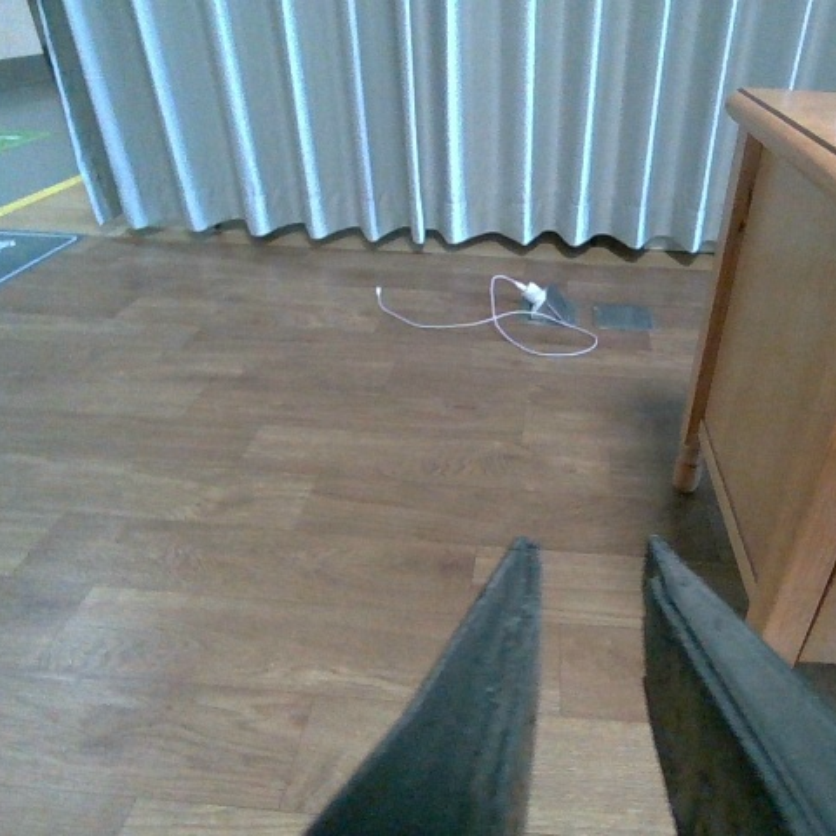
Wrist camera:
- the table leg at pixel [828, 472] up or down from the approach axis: down
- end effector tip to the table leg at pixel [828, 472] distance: 43.4 centimeters
